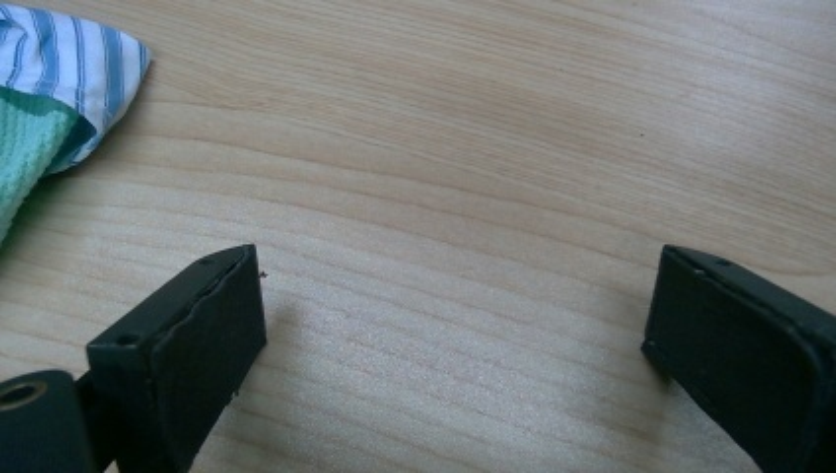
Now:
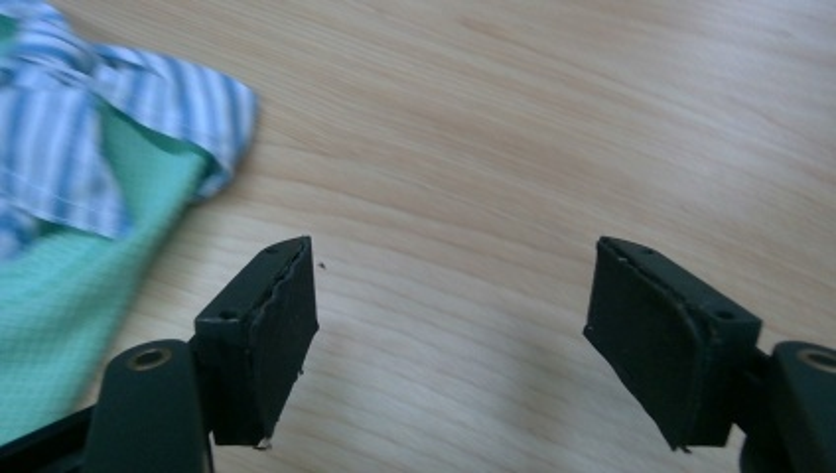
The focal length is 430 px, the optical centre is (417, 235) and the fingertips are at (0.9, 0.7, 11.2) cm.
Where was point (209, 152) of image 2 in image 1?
[75, 108]
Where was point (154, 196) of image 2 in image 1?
[7, 165]
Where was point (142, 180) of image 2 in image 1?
out of view
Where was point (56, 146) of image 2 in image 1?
out of view
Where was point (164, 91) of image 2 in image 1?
[25, 45]
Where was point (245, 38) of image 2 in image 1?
out of view
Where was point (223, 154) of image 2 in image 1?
[93, 110]
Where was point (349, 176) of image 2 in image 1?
[253, 129]
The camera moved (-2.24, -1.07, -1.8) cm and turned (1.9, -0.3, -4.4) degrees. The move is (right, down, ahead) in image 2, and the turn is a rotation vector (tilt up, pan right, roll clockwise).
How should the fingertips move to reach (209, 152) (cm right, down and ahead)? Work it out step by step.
In image 1: (75, 108)
Lens distortion: small
With the camera's turn undone = (75, 108) rotated by (-1.9, 0.3, 4.4) degrees = (92, 99)
Parallax in x = 92 - 209 = -117 px
Pixels from centre = 92 - 417 = -325 px
Depth = (focal length · move right - pixels from centre · move ahead) / parallax = (430 · (-2.24) - (-325) · (-1.8)) / (-117) = (-963.2 - 585) / (-117) = -1548.2 / (-117) = 13.2 cm
Right of the camera = (x - centre x) · depth / focal length = (209 - 417) · 13.2 / 430 = -6.4 cm
Down from the camera = (y - centre y) · depth / focal length = (152 - 235) · 13.2 / 430 = -2.5 cm
From the fingertips = (right, down, depth) - fingertips = (-6.4, -2.5, 13.2) - (0.9, 0.7, 11.2) = (-7.3, -3.2, 2.0) cm
Would the fingertips close on that exact spot? no
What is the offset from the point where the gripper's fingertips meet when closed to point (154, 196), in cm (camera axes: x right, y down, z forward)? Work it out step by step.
In image 1: (7, 165)
Lens distortion: small
With the camera's turn undone = (7, 165) rotated by (-1.9, 0.3, 4.4) degrees = (20, 149)
Parallax in x = 20 - 154 = -134 px
Pixels from centre = 20 - 417 = -397 px
Depth = (focal length · move right - pixels from centre · move ahead) / parallax = (430 · (-2.24) - (-397) · (-1.8)) / (-134) = (-963.2 - 714.6) / (-134) = -1677.8 / (-134) = 12.5 cm
Right of the camera = (x - centre x) · depth / focal length = (154 - 417) · 12.5 / 430 = -7.6 cm
Down from the camera = (y - centre y) · depth / focal length = (196 - 235) · 12.5 / 430 = -1.1 cm
From the fingertips = (right, down, depth) - fingertips = (-7.6, -1.1, 12.5) - (0.9, 0.7, 11.2) = (-8.5, -1.8, 1.3) cm
Would the fingertips close on that exact spot? no
